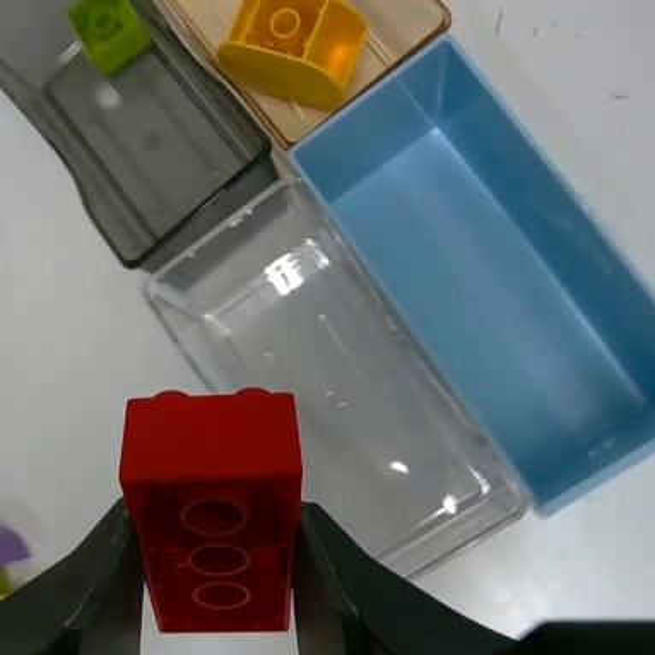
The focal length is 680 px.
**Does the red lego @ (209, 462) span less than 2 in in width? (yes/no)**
yes

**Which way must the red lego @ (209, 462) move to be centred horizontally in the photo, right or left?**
right

